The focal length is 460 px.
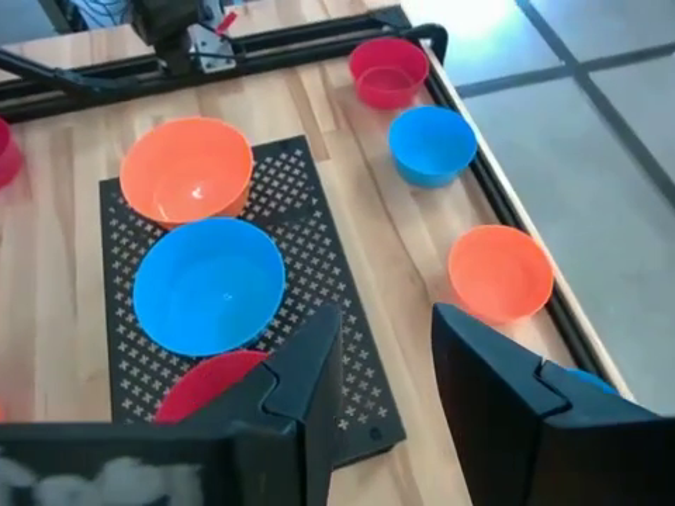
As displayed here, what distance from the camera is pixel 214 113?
704mm

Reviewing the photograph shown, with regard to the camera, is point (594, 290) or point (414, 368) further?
point (594, 290)

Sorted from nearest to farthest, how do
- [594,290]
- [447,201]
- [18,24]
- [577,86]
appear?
1. [447,201]
2. [594,290]
3. [577,86]
4. [18,24]

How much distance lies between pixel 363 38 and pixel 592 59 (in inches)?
67.49

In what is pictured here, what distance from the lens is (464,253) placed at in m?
0.551

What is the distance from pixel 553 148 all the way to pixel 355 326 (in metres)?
1.632

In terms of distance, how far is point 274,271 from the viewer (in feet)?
1.233

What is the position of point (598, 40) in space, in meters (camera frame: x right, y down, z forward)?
(1.198, -0.979, 2.047)

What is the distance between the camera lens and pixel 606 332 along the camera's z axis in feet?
4.500

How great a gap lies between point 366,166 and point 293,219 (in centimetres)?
23.4

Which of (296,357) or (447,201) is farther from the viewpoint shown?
(447,201)

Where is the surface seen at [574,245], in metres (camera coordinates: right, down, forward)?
(0.800, -0.026, 1.519)

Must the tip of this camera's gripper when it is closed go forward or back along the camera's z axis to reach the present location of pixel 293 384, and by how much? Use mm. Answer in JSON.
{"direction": "back", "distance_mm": 41}

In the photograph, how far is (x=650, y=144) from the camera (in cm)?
173.5

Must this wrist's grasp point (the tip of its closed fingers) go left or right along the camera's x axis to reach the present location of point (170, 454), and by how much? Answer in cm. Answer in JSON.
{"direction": "left", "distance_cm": 2.8}

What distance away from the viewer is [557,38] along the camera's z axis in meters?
2.060

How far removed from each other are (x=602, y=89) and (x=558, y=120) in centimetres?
29.7

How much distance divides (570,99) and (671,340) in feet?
3.414

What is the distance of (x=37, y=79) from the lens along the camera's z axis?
0.653 m

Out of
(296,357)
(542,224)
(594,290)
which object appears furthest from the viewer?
(542,224)

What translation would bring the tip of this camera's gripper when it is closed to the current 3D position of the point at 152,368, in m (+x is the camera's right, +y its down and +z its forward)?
(-0.166, 0.077, 0.273)

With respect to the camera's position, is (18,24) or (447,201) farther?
(18,24)

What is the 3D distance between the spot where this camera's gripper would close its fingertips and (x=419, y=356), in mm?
428

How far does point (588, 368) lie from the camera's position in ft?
1.620

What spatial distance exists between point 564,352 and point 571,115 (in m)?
1.616

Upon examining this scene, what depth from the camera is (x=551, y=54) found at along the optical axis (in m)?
2.005

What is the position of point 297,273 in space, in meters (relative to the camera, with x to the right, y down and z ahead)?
(-0.036, 0.018, 0.421)
